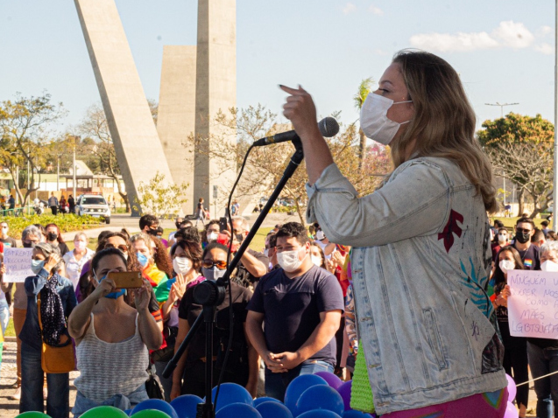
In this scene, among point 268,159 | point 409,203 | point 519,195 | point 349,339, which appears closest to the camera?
point 409,203

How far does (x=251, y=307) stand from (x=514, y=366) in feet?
11.2

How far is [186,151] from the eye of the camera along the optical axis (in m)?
55.4

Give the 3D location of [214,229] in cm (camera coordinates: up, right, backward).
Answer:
(-31, -98, -1100)

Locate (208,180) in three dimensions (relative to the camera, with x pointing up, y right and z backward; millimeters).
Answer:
(1459, -3592, -37426)

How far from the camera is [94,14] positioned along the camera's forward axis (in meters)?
40.1

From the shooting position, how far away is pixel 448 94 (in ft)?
7.61

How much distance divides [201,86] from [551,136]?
32580 millimetres

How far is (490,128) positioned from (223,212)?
107 feet

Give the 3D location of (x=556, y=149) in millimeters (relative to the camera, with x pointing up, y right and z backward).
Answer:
(2171, 10195, -26842)

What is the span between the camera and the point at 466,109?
2347mm

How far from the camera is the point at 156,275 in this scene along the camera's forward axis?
8223 mm

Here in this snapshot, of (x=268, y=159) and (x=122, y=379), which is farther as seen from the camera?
(x=268, y=159)

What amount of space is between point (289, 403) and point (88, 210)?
42016 millimetres

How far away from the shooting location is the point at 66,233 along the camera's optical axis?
31005 millimetres

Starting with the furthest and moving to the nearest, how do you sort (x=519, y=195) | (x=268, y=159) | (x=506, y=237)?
(x=519, y=195) > (x=268, y=159) > (x=506, y=237)

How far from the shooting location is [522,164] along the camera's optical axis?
5058 cm

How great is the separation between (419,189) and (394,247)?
19 centimetres

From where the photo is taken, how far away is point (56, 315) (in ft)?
22.3

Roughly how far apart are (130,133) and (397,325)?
41116 mm

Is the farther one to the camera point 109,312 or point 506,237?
point 506,237

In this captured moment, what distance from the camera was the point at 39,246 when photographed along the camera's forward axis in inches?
303
